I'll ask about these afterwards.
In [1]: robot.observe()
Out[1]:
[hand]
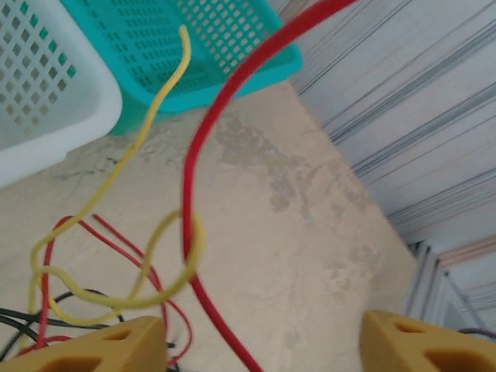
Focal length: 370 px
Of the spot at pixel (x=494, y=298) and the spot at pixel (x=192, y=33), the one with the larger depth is the spot at pixel (x=494, y=298).
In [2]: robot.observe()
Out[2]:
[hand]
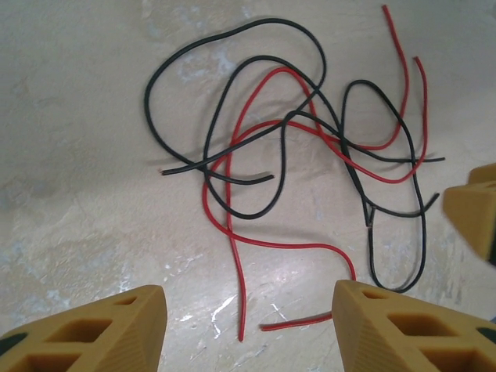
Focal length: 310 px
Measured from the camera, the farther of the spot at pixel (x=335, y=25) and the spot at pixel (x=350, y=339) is the spot at pixel (x=335, y=25).
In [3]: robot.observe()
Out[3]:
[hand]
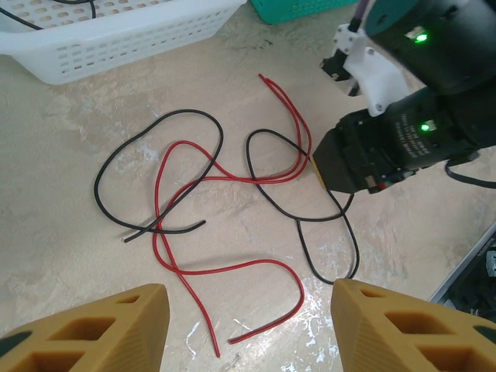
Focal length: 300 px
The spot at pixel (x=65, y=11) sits 0.298m from the camera.
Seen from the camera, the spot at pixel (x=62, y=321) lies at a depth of 0.068m.
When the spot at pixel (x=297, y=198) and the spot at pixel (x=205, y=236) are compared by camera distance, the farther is the spot at pixel (x=297, y=198).
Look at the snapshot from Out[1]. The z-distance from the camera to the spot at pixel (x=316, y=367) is 0.386m.
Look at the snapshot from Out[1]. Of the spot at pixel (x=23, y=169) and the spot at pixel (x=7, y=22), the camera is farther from the spot at pixel (x=7, y=22).
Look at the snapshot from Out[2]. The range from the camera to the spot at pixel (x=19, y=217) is 0.166m.
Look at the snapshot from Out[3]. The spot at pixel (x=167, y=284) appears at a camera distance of 0.267m.
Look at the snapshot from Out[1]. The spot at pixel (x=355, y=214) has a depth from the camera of 0.566m.
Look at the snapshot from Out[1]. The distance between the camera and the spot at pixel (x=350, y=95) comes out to 0.640m.
